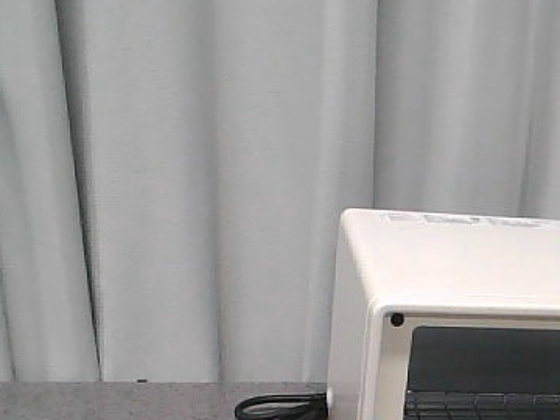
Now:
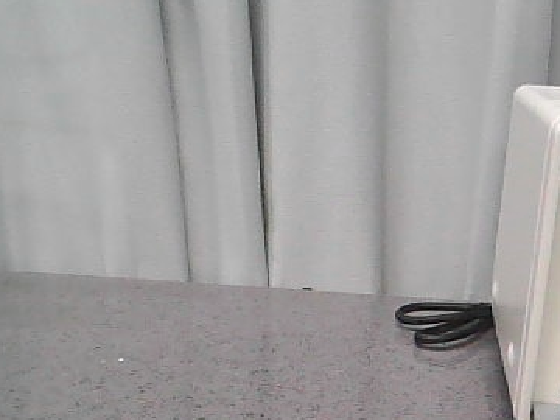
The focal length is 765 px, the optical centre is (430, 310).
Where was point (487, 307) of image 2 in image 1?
[323, 400]
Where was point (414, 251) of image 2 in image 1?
[252, 337]
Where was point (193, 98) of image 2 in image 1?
[10, 201]
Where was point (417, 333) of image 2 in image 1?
out of view
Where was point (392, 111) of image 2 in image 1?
[224, 209]
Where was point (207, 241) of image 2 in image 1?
[32, 340]
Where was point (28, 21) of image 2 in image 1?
out of view
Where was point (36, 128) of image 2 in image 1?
out of view
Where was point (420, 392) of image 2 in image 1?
out of view
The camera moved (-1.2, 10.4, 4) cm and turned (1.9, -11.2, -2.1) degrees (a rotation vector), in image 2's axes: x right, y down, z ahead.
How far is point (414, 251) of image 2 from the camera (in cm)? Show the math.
Match in image 1: (252, 337)
Lens distortion: small
Corrected for the turn = (252, 337) rotated by (-1.9, 11.2, 2.1) degrees = (403, 358)
Parallax in y = 358 - 251 = 107 px
Pixels from centre = 358 - 310 = 48 px
Depth = (focal length × move down - pixels from centre × move ahead) / parallax = (765 × 10.4 - 48 × 4) / 107 = (7956 - 192) / 107 = 7764 / 107 = 72.6 cm
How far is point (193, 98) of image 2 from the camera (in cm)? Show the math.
Match in image 1: (10, 201)
Lens distortion: small
Corrected for the turn = (10, 201) rotated by (-1.9, 11.2, 2.1) degrees = (192, 223)
Parallax in y = 223 - 98 = 125 px
Pixels from centre = 223 - 310 = -87 px
Depth = (focal length × move down - pixels from centre × move ahead) / parallax = (765 × 10.4 - (-87) × 4) / 125 = (7956 - (-348)) / 125 = 8304 / 125 = 66.4 cm
